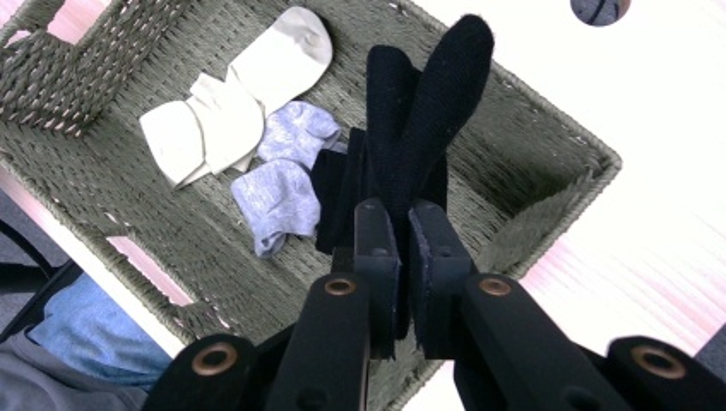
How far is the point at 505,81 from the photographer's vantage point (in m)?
0.218

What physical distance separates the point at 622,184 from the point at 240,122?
1.116ft

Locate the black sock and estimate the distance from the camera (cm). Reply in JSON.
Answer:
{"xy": [432, 120], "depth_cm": 10.5}

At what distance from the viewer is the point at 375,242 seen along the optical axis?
84 mm

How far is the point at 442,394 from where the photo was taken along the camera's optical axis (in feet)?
1.083

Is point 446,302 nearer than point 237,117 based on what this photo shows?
Yes

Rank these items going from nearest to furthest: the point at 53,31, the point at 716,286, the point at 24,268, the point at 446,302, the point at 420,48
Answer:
the point at 446,302
the point at 420,48
the point at 716,286
the point at 53,31
the point at 24,268

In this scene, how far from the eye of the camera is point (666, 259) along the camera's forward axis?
31.1 centimetres

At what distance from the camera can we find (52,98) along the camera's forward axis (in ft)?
1.059

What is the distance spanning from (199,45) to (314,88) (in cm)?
12.7

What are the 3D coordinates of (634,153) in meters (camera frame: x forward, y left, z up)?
(0.316, -0.233, 0.044)

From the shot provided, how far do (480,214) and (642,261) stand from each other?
5.53 inches

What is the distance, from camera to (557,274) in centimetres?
32.1

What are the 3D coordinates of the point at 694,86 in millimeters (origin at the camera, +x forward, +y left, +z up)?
(312, -280, 100)

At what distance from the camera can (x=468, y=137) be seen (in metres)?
0.330

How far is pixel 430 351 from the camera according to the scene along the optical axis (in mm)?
82

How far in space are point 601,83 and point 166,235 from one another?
1.341 ft

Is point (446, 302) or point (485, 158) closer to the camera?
point (446, 302)
